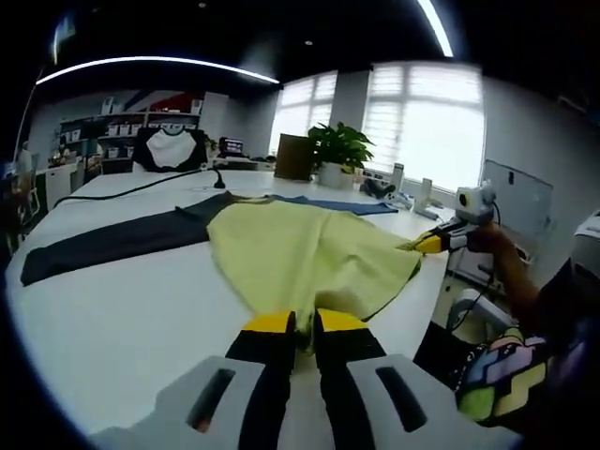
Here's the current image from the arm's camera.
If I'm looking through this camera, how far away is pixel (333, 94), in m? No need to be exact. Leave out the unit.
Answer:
2.83
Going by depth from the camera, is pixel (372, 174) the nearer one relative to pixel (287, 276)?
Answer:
nope
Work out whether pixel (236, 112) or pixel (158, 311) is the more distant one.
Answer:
pixel (236, 112)
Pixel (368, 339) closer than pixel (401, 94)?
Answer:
yep
